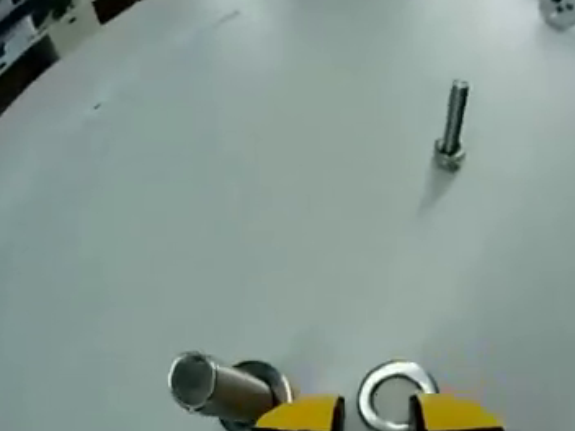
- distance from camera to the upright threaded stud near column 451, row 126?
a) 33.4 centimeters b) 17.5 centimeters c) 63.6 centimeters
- b
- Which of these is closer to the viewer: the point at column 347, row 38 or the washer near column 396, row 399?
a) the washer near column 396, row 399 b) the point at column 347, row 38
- a
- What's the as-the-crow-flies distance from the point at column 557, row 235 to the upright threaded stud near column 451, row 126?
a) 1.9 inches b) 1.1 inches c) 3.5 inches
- c
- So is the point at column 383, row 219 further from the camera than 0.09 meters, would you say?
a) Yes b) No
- a
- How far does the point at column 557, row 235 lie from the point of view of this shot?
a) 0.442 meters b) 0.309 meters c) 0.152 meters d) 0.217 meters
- c
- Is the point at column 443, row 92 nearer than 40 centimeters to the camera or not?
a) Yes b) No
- a
